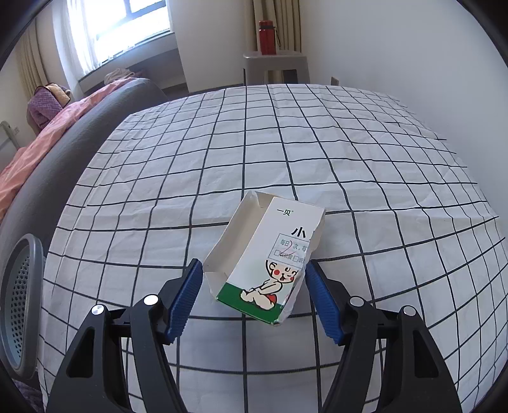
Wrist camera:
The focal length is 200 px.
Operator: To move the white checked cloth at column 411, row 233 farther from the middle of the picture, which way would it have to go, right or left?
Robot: right
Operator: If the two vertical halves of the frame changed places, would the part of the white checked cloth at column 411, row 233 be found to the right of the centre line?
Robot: no
